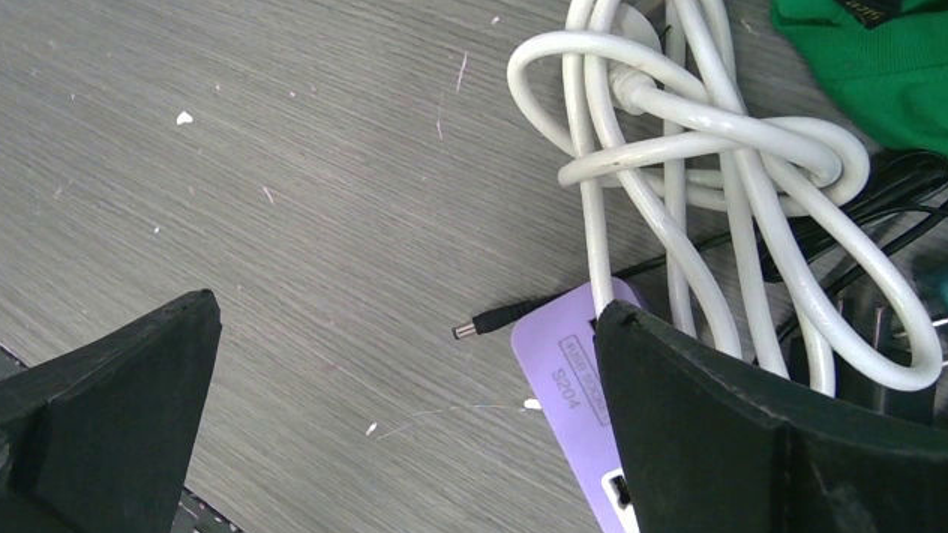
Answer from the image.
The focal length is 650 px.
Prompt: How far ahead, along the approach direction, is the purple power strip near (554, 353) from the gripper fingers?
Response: approx. 0.036 m

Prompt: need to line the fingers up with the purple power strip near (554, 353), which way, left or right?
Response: right

